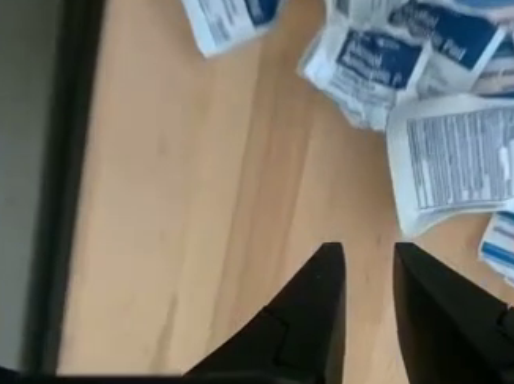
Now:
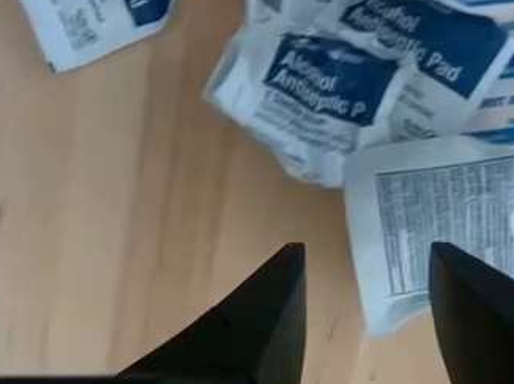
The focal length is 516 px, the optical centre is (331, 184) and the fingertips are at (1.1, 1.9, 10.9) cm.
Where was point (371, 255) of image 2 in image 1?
[404, 178]
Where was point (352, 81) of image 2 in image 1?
[392, 60]
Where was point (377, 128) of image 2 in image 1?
[409, 91]
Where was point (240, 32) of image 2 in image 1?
[321, 29]
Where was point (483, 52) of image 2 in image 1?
[480, 39]
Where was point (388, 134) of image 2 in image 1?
[416, 95]
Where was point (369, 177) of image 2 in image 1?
[402, 122]
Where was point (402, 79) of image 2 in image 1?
[425, 58]
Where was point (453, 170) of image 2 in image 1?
[457, 117]
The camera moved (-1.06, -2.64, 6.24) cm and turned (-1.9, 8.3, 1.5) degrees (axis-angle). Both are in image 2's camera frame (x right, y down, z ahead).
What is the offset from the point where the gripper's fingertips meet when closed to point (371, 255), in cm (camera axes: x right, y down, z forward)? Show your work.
Same point in image 1: (404, 178)
Lens distortion: small
Without the rotation = (404, 178) rotated by (1.9, -8.3, -1.5) degrees = (328, 160)
Shift in y = 160 - 255 = -95 px
Pixels from centre = 160 - 184 = -24 px
Depth = (focal length · move down - pixels from centre · move ahead) / shift = (516 · (-2.64) - (-24) · 6.24) / (-95) = (-1362.24 - (-149.76)) / (-95) = -1212.48 / (-95) = 12.8 cm
Right of the camera = (x - centre x) · depth / focal length = (371 - 331) · 12.8 / 516 = 1.0 cm
Down from the camera = (y - centre y) · depth / focal length = (255 - 184) · 12.8 / 516 = 1.8 cm
Offset = (right, down, depth) - fingertips = (1.0, 1.8, 12.8) - (1.1, 1.9, 10.9) = (-0.1, -0.1, 1.9) cm
Is that point where the fingertips would close? no
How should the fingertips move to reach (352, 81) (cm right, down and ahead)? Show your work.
Same point in image 1: (392, 60)
Lens distortion: small
Without the rotation = (392, 60) rotated by (1.9, -8.3, -1.5) degrees = (314, 42)
Shift in y = 42 - 81 = -39 px
Pixels from centre = 42 - 184 = -142 px
Depth = (focal length · move down - pixels from centre · move ahead) / shift = (516 · (-2.64) - (-142) · 6.24) / (-39) = (-1362.24 - (-886.08)) / (-39) = -476.16 / (-39) = 12.2 cm
Right of the camera = (x - centre x) · depth / focal length = (352 - 331) · 12.2 / 516 = 0.5 cm
Down from the camera = (y - centre y) · depth / focal length = (81 - 184) · 12.2 / 516 = -2.4 cm
Offset = (right, down, depth) - fingertips = (0.5, -2.4, 12.2) - (1.1, 1.9, 10.9) = (-0.6, -4.3, 1.3) cm
Is that point where the fingertips would close? no
